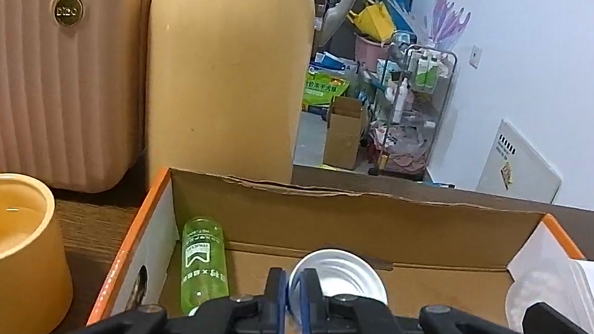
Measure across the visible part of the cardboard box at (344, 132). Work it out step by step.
True span ≈ 16.7 cm
Opposite edges: (326, 129), (360, 135)
Apparent span = √((360 − 326)² + (135 − 129)²) = 35 px
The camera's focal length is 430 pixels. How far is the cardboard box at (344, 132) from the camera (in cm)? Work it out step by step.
Distance = focal length × true span ÷ apparent span = 430 × 16.7 ÷ 35 = 205.2 cm
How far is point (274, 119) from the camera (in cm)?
34.4
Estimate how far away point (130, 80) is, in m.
0.316
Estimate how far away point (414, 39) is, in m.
2.095
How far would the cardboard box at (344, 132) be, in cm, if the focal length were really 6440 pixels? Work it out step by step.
Distance = focal length × true span ÷ apparent span = 6440 × 16.7 ÷ 35 = 3072.8 cm
